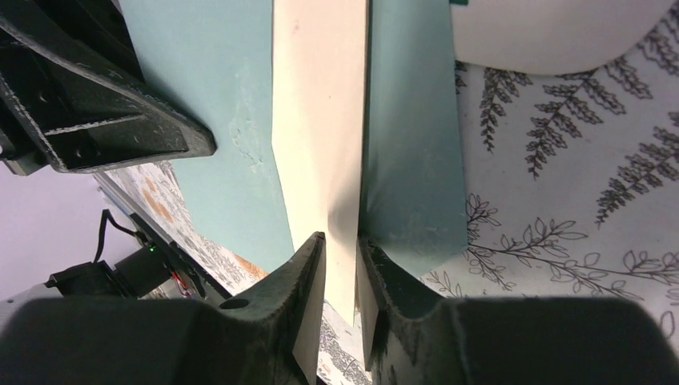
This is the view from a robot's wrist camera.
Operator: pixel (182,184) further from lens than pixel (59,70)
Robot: yes
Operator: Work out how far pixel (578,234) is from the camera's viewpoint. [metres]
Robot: It's 0.087 metres away.
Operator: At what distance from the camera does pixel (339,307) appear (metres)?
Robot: That's 0.196 metres.
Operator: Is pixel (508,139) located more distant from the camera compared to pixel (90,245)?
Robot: no
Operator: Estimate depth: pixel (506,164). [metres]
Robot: Depth: 0.090 metres.
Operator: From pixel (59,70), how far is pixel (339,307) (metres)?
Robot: About 0.183 metres, straight-line.
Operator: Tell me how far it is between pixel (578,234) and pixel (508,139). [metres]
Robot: Straight line: 0.030 metres.
